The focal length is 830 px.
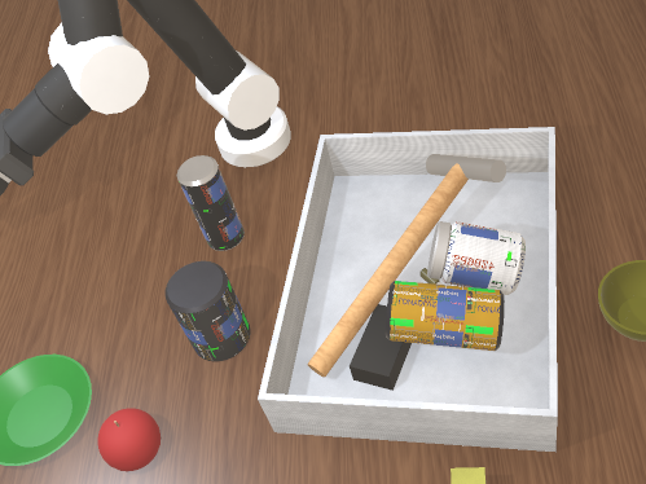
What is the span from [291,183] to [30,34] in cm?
72.0

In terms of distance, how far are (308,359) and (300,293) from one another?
8.1 cm

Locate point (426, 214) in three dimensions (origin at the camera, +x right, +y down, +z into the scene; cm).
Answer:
(12.2, -3.3, 97.8)

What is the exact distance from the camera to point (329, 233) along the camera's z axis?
1.087 metres

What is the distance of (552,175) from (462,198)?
0.443ft

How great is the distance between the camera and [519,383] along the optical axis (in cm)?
89.5

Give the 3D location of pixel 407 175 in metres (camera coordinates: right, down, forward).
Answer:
(0.115, -0.090, 1.128)

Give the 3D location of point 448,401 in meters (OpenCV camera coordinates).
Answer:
(0.136, 0.174, 0.897)

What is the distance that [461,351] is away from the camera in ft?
3.065

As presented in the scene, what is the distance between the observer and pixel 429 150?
1.088m

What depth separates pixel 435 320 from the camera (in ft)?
2.857

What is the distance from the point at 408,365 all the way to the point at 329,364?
0.091m

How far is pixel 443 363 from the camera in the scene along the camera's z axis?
92.9cm

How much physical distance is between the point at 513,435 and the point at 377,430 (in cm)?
14.0

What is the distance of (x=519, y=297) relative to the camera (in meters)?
0.966

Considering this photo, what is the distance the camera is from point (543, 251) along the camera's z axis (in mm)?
1002

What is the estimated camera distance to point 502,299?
875 mm
